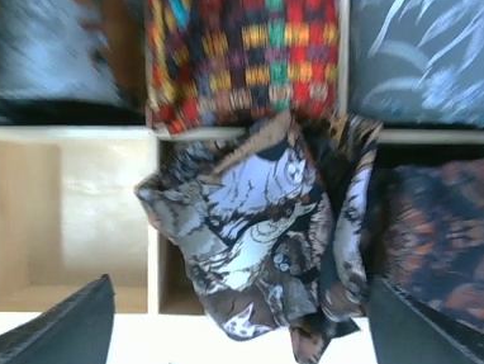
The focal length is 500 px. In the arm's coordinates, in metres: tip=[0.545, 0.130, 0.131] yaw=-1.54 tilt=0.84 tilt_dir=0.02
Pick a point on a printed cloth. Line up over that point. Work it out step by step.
Printed cloth: pixel (242, 24)
Spot straight below the gripper: (240, 281)
Error right in the image ≈ 0.001 m
Error up in the image ≈ 0.090 m
Image right, in the arm's axes = (cos(yaw), sin(yaw)) = (cos(-1.54), sin(-1.54)) = (0.031, -1.000)
Image up, in the arm's axes = (-sin(yaw), cos(yaw)) = (1.000, 0.031)
Move = error right * image right + error up * image up = 0.001 * (0.031, -1.000) + 0.090 * (1.000, 0.031) = (0.090, 0.002) m
Target = tip + move = (0.545, 0.130) + (0.090, 0.002) = (0.635, 0.132) m
Length of the move = sqrt(0.090^2 + 0.002^2) = 0.090 m
Lined up before moving (within 0.02 m)? 0.090 >= 0.02, so no
